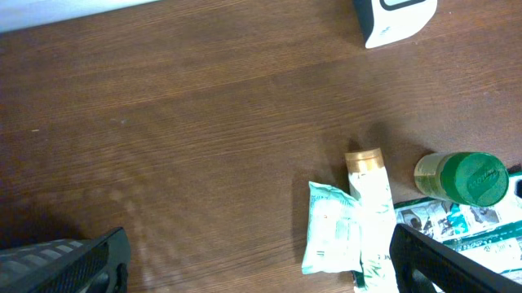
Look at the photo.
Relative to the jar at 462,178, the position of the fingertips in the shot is lower.
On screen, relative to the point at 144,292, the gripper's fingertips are higher.
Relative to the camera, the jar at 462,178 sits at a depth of 31.3 centimetres.
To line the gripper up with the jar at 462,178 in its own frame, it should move 24.1 centimetres right and 10.0 centimetres down.
